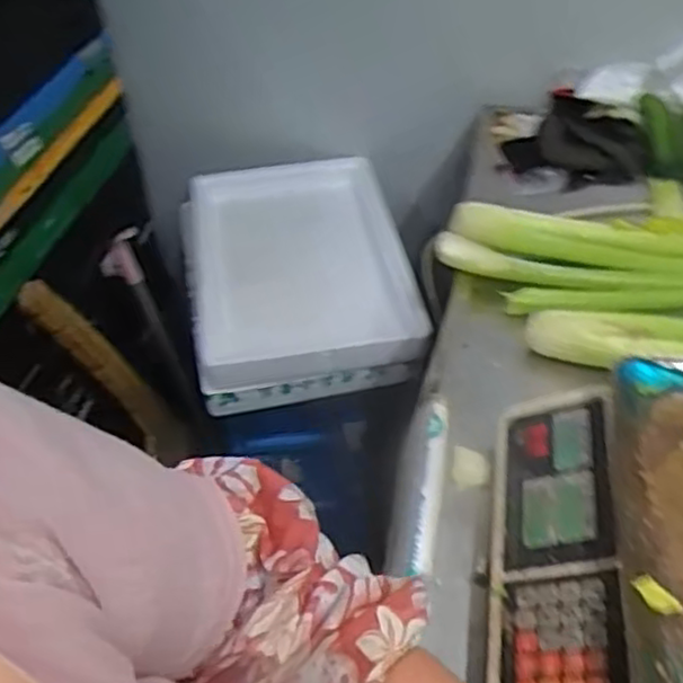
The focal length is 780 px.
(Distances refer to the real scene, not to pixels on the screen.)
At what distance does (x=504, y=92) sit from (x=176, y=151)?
76.6 cm

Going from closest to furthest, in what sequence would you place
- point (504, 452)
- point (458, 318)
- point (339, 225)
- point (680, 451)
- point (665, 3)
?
point (680, 451) < point (504, 452) < point (458, 318) < point (665, 3) < point (339, 225)

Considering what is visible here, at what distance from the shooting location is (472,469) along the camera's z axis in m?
0.721

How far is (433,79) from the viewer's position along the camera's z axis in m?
1.156

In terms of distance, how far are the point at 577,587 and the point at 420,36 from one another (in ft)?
2.583

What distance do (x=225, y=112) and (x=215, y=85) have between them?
0.191 feet

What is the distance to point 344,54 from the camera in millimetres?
1174

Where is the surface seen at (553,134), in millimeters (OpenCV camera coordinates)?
(284, -276, 1035)

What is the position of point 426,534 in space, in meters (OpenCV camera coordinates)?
(0.069, 0.155, 0.621)

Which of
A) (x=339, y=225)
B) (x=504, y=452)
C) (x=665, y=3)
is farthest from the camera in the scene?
(x=339, y=225)

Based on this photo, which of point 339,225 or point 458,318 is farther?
point 339,225

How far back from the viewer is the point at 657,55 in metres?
1.124

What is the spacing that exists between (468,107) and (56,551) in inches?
42.59

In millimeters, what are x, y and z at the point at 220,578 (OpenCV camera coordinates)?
(-54, 106, 347)

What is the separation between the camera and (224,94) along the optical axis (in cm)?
144.0

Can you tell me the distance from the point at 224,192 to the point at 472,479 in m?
0.746

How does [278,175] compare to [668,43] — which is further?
[278,175]

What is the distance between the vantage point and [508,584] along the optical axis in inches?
23.58

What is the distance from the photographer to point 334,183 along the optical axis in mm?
1262

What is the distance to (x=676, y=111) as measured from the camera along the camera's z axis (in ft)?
3.704

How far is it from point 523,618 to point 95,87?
36.30 inches

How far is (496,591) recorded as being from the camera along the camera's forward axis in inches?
23.58

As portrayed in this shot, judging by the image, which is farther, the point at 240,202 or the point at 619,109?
the point at 240,202
